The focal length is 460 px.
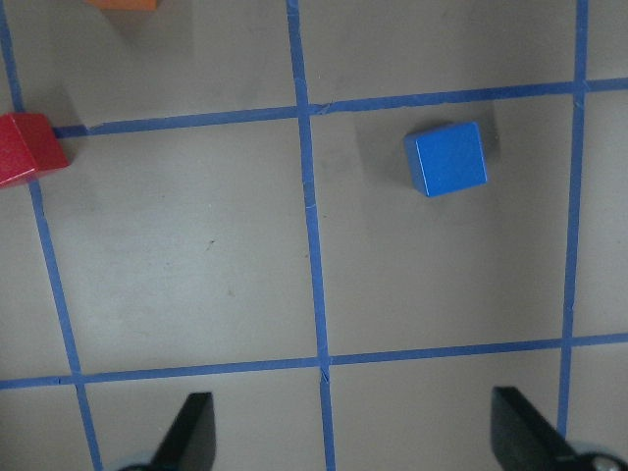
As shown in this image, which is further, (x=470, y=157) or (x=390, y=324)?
(x=390, y=324)

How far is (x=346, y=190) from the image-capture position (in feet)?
1.344

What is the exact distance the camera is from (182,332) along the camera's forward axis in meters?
0.443

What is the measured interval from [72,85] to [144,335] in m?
0.235

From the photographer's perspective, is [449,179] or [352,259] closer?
[449,179]

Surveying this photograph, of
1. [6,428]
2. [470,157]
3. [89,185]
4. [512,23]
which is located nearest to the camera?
[470,157]

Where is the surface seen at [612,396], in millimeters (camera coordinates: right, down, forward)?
(299, 163, 457)

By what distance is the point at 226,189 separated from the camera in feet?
1.345

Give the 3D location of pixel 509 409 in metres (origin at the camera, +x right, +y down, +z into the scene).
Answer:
(0.055, 0.050, 0.131)

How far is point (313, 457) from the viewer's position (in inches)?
18.75

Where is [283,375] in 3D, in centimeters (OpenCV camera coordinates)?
(-3.3, 13.9, 45.4)

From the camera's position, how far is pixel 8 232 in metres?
0.420

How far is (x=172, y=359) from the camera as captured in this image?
450mm

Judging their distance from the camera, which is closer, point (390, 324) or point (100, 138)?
point (100, 138)

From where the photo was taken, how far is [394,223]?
0.417m

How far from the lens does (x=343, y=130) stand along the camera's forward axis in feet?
1.304

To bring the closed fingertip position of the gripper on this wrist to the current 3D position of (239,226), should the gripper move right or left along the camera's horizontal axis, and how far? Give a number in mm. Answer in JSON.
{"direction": "left", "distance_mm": 81}

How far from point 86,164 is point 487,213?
1.187ft

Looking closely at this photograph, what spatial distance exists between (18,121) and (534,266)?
0.457 m

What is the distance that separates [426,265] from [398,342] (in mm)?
82

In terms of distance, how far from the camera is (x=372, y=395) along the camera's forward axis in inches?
18.05

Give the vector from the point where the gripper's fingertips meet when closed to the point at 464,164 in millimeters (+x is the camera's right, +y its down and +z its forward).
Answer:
(103, -113, 194)

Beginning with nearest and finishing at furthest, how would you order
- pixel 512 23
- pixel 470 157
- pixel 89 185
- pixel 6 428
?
pixel 470 157
pixel 512 23
pixel 89 185
pixel 6 428

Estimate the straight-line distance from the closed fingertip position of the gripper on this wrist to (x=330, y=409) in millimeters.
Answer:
325

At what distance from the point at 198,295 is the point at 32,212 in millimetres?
168

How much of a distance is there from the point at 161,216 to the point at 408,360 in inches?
10.76

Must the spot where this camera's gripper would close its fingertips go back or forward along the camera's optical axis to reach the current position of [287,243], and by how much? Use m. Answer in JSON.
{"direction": "forward", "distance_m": 0.262}
